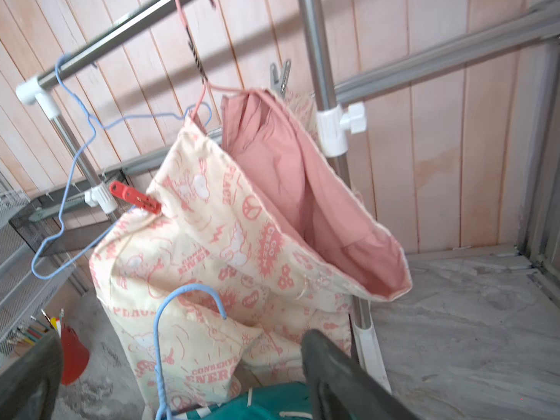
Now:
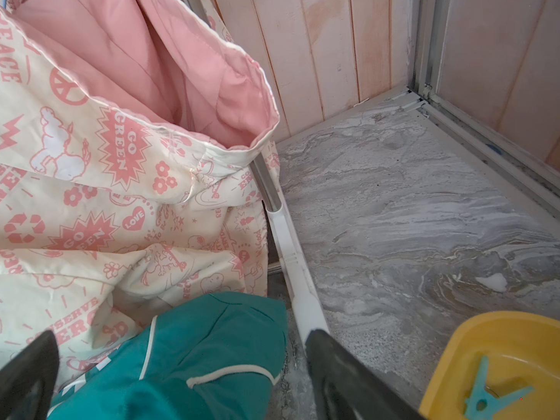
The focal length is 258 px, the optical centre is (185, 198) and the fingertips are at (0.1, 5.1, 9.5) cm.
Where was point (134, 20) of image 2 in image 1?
[299, 176]
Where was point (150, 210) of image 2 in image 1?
[263, 296]
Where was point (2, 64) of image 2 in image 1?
[224, 193]
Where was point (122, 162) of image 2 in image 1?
[265, 261]
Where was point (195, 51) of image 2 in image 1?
[345, 214]
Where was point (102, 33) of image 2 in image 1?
[276, 179]
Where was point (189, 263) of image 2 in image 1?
[284, 350]
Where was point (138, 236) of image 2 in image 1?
[248, 313]
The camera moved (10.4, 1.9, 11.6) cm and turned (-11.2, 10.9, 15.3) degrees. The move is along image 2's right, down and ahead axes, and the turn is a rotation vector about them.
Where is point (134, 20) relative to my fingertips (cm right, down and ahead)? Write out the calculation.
Same point in image 1: (299, 176)
Lens distortion: small
Corrected for the turn = (299, 176) rotated by (11.2, -10.9, -15.3) degrees = (232, 104)
Shift in x = 232 - 134 = 98 px
Pixels from centre = 232 - 185 = 47 px
Depth = (focal length * move right - pixels from centre * move ahead) / shift = (258 * 10.4 - 47 * 11.6) / 98 = (2683.2 - 545.2) / 98 = 2138 / 98 = 21.8 cm
Right of the camera ≈ -4.3 cm
Down from the camera ≈ -14.0 cm
Offset = (right, down, depth) - fingertips = (-4.3, -14.0, 21.8) - (0.1, 5.1, 9.5) = (-4.4, -19.1, 12.3) cm
Would closing now pinch that exact spot? no
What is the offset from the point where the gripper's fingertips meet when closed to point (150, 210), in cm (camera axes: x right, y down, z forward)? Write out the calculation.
Same point in image 1: (263, 296)
Lens distortion: small
Corrected for the turn = (263, 296) rotated by (11.2, -10.9, -15.3) degrees = (224, 224)
Shift in x = 224 - 150 = 74 px
Pixels from centre = 224 - 185 = 39 px
Depth = (focal length * move right - pixels from centre * move ahead) / shift = (258 * 10.4 - 39 * 11.6) / 74 = (2683.2 - 452.4) / 74 = 2230.8 / 74 = 30.1 cm
Right of the camera = (x - centre x) * depth / focal length = (150 - 185) * 30.1 / 258 = -4.1 cm
Down from the camera = (y - centre y) * depth / focal length = (210 - 198) * 30.1 / 258 = 1.4 cm
Offset = (right, down, depth) - fingertips = (-4.1, 1.4, 30.1) - (0.1, 5.1, 9.5) = (-4.2, -3.7, 20.6) cm
Would closing now pinch that exact spot? no
